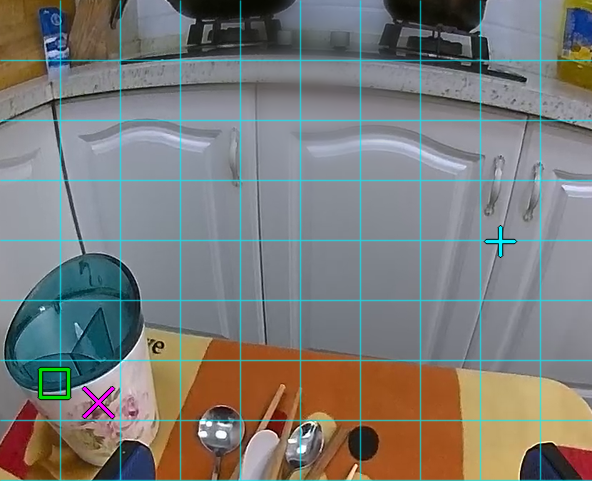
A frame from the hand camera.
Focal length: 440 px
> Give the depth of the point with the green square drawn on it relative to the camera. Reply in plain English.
Somewhere near 259 mm.
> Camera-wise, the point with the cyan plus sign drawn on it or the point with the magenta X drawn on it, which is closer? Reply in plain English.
The point with the magenta X drawn on it, by the look of it.
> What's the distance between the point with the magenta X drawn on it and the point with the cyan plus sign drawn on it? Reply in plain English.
Looks like 693 mm.
